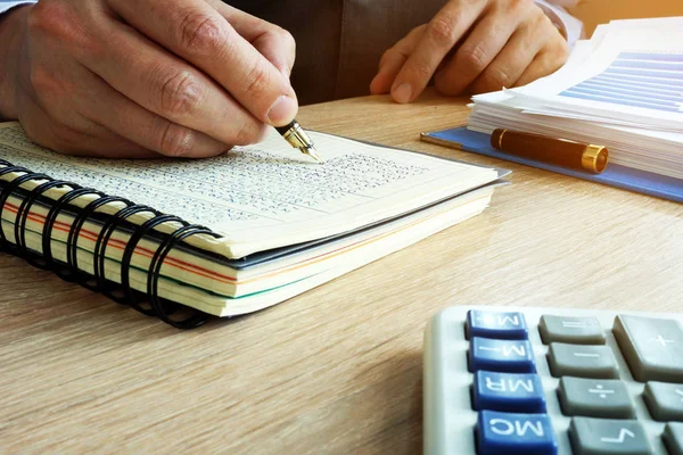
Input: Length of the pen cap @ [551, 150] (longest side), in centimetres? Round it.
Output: 6 cm
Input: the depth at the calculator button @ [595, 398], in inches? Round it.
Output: 10 in
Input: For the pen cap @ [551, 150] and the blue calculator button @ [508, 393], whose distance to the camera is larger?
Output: the pen cap
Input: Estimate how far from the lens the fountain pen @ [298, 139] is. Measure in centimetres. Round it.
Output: 42 cm
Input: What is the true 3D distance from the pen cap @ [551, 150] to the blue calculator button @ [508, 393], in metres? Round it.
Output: 0.25 m
